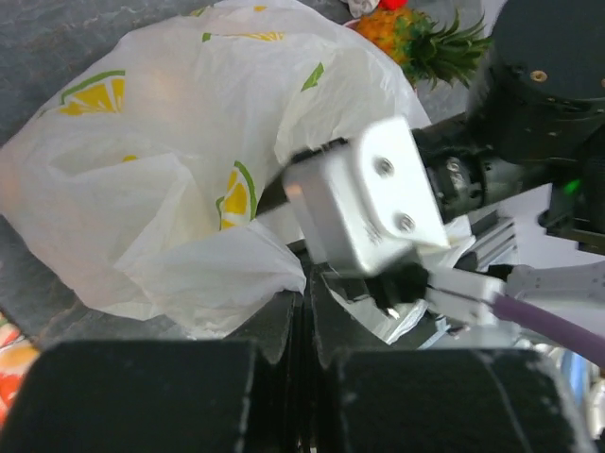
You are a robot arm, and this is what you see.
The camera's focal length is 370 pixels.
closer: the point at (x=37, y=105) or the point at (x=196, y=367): point at (x=196, y=367)
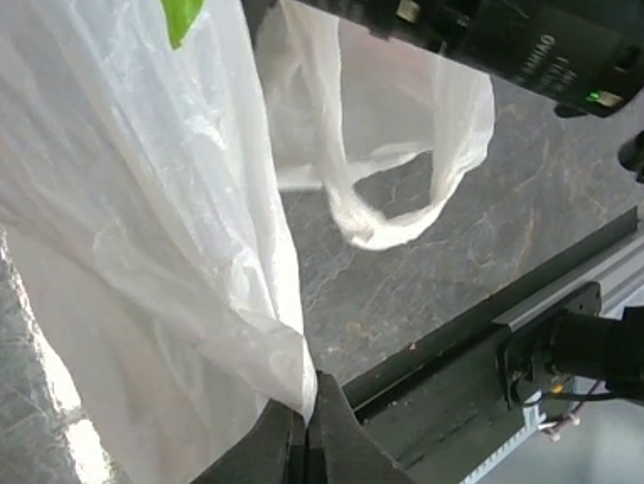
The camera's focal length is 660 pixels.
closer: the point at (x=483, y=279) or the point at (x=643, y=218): point at (x=483, y=279)
